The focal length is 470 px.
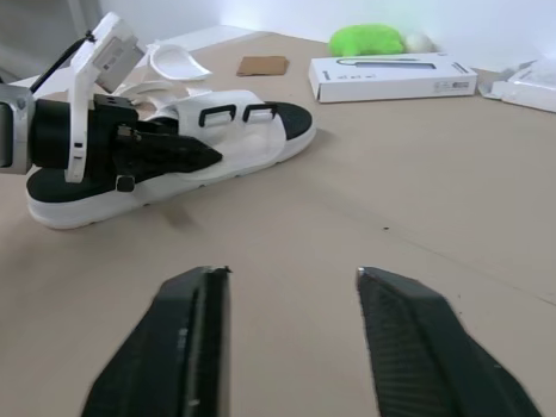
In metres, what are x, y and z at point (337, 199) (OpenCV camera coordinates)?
(0.045, -0.006, 0.366)

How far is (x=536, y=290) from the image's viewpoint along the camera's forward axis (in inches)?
10.68

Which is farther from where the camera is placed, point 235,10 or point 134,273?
point 235,10

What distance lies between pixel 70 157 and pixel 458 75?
450mm

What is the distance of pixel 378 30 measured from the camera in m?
0.674

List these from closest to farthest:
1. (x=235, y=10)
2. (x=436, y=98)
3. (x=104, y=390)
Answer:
(x=104, y=390)
(x=436, y=98)
(x=235, y=10)

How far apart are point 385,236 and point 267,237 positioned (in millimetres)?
80

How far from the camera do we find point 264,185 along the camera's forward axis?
390 millimetres

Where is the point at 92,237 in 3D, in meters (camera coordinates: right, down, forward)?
(-0.136, 0.021, 0.333)

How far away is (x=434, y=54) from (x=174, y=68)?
380 mm

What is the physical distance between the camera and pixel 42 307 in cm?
27.0

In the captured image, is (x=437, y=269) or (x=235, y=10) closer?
(x=437, y=269)

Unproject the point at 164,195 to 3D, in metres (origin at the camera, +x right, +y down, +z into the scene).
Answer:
(-0.092, -0.010, 0.373)

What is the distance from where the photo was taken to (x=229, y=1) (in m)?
0.903

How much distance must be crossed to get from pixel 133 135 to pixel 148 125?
2.5 cm

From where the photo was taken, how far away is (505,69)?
596 millimetres

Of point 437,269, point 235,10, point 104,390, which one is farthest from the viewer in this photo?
point 235,10

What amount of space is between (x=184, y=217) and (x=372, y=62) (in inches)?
15.03

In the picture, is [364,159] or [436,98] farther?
[436,98]

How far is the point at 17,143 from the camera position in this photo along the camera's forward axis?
303 millimetres

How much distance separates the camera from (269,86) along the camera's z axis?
0.622 meters

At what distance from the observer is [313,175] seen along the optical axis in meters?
0.401

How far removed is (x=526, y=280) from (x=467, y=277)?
0.033 metres
